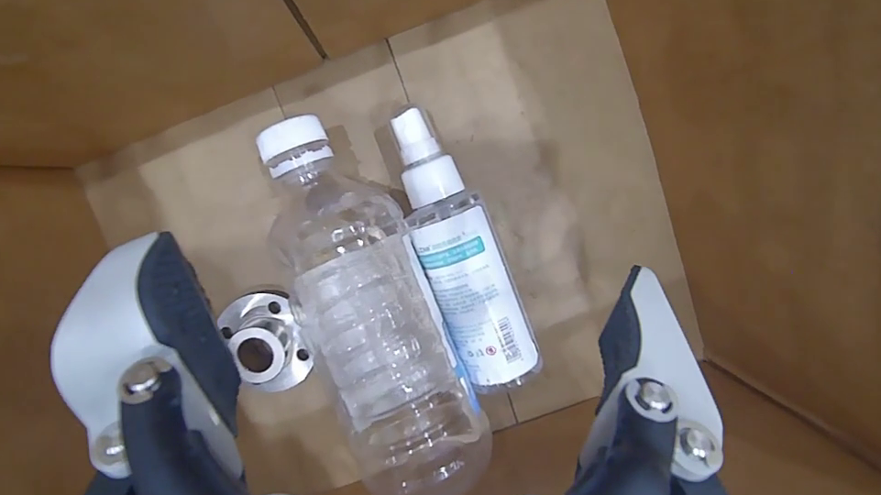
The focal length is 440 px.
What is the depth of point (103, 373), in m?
0.087
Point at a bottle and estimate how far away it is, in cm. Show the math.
Position in the image: (453, 236)
Endpoints: (404, 111), (511, 386)
Size in pixels = √((511 - 404)² + (386 - 111)²) = 295 px
True size ≈ 13.6 cm
Depth = focal length × true size / size in pixels = 440 × 13.6 / 295 = 20.3 cm
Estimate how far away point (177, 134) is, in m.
0.231
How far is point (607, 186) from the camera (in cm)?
23.6
